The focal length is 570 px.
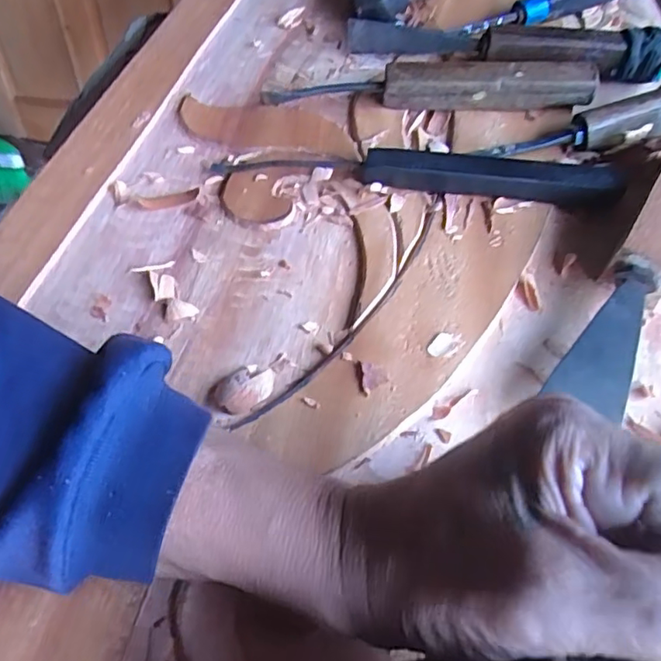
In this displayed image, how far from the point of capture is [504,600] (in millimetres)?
141

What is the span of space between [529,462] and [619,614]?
0.04m

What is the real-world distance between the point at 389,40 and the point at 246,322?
0.833 ft

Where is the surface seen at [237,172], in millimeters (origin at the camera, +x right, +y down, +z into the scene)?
(-59, -99, 360)

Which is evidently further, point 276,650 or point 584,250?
point 584,250

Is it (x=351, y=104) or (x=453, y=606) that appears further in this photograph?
(x=351, y=104)

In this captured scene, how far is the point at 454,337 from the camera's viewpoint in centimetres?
29.3

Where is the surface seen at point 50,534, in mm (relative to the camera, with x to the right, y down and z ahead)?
(-90, 65, 184)

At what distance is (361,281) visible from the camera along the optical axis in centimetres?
31.6

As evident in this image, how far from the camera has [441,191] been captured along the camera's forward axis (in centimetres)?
34.5

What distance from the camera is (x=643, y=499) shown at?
0.494 feet

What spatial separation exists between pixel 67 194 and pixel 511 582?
0.33m

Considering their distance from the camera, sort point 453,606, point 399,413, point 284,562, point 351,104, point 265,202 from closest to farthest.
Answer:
1. point 453,606
2. point 284,562
3. point 399,413
4. point 265,202
5. point 351,104

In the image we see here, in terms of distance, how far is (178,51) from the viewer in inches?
17.26

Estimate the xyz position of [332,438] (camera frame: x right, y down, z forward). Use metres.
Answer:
(0.001, 0.050, 0.264)

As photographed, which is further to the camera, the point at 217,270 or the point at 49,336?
the point at 217,270

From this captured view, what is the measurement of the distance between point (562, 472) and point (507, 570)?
3.2 centimetres

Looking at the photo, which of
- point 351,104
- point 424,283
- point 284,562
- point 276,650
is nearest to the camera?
point 284,562

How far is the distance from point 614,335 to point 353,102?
236mm

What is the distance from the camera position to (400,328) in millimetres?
297

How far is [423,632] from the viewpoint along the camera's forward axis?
16.2cm

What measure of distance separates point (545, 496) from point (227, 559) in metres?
0.10

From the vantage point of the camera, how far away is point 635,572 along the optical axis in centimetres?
13.6
